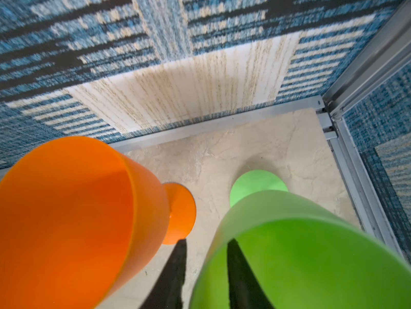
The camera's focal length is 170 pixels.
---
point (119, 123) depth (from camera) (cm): 26.0
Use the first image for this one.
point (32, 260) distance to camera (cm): 9.9
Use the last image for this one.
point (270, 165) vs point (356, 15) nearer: point (356, 15)
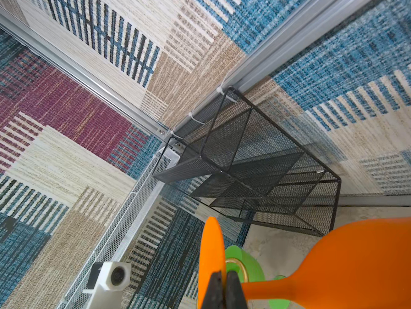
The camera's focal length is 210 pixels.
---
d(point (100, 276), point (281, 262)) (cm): 43.5
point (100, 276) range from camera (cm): 27.7
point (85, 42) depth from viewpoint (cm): 50.3
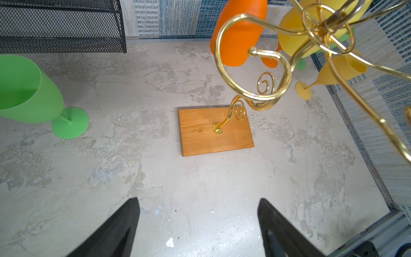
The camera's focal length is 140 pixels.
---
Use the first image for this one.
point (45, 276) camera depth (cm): 9.8
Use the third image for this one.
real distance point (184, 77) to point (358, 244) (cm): 70.7
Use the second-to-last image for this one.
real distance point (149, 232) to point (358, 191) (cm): 57.0
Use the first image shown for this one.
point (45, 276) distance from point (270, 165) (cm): 23.6
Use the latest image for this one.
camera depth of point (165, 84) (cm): 43.8
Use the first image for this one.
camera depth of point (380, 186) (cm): 25.0
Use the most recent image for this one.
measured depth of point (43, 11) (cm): 33.5
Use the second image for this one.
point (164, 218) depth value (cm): 67.4
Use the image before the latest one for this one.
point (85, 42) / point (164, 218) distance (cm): 47.1
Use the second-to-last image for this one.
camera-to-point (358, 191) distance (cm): 45.8
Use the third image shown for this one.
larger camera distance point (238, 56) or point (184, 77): point (184, 77)
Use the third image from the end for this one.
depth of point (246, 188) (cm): 22.8
